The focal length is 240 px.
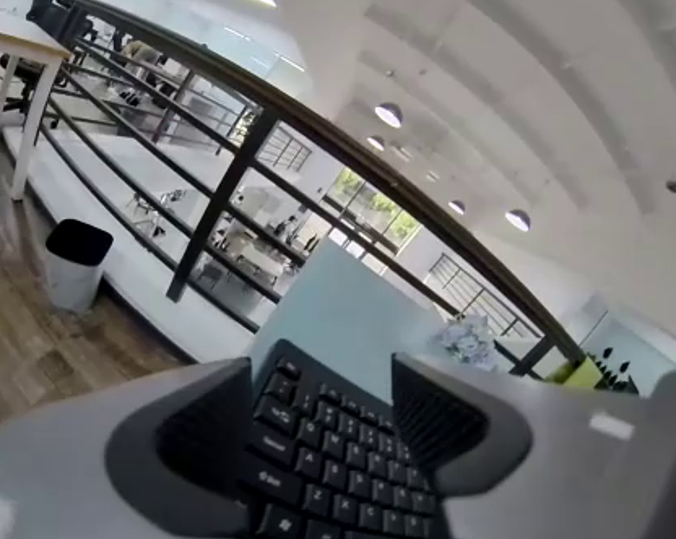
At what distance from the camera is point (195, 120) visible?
2.047 feet

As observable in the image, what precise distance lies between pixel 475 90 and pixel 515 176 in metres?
1.812

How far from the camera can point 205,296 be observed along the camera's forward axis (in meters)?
0.859

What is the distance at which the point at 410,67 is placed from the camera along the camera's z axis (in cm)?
302.9

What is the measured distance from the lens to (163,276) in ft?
3.009

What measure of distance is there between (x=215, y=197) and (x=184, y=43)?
557 millimetres

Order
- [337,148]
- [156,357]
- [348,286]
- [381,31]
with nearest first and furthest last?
[348,286], [337,148], [156,357], [381,31]

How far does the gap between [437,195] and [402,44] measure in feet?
12.219

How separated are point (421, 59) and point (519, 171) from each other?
251.1 cm

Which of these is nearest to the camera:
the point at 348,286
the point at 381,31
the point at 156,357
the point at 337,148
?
the point at 348,286

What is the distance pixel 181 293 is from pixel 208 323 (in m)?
0.170

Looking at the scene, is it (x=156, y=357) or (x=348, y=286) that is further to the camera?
(x=156, y=357)

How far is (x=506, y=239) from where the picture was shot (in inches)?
192.59

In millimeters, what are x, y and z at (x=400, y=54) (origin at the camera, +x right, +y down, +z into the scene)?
(1014, -3243, 2868)

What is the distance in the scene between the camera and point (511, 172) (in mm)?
3749

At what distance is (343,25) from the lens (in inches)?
97.88

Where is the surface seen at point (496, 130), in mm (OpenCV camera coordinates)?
(2566, -2140, 3174)

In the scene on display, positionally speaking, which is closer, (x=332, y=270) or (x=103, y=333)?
(x=332, y=270)

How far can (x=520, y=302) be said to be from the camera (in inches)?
29.62

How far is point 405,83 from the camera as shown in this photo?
3.424 m

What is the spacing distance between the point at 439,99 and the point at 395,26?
1404 mm

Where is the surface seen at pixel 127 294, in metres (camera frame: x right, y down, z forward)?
(-0.793, 0.116, 0.751)

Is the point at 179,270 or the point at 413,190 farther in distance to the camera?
the point at 179,270
